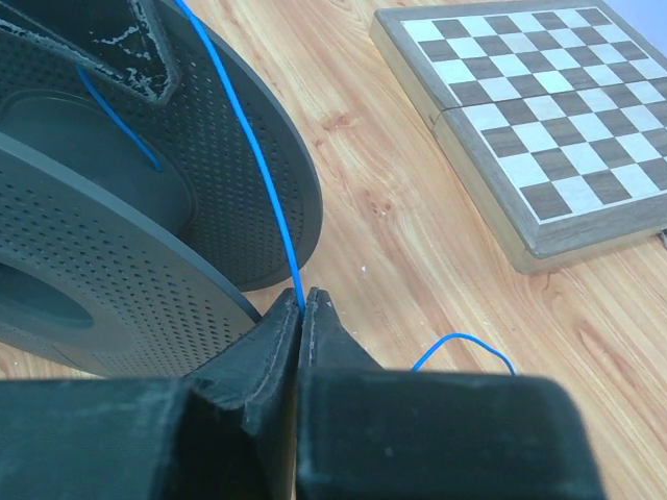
estimated depth of the surface at (206, 167) ... 17.1 centimetres
deeper object, the surface at (421, 114) vs the surface at (497, 214) ... the surface at (421, 114)
the surface at (141, 89) vs the surface at (202, 279) farther ... the surface at (141, 89)
depth of the surface at (275, 176) ... 16.8 centimetres
